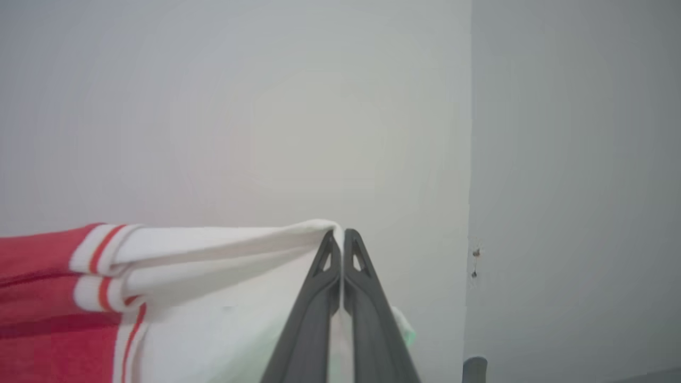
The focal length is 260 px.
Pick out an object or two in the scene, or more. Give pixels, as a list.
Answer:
- pale wall (213, 106)

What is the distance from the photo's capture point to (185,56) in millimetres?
324

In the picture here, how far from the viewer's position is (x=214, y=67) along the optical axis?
0.33 metres

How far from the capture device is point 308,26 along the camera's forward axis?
1.114ft

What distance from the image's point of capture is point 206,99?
33.6 centimetres

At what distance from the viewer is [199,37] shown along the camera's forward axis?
1.061 feet

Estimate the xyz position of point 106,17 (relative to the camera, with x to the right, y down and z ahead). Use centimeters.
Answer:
(-28.7, -21.3, 30.7)

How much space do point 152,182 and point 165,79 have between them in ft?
0.44

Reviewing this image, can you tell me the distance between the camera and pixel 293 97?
1.143 feet

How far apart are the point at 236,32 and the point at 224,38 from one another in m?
0.02

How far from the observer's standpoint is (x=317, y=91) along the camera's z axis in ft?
1.15

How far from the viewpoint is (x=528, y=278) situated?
451mm

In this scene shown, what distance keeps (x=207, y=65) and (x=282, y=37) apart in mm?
101

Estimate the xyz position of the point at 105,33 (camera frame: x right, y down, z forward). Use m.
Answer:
(-0.286, -0.192, 0.307)

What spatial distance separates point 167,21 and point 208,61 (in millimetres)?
68

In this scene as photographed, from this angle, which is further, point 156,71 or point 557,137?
point 557,137
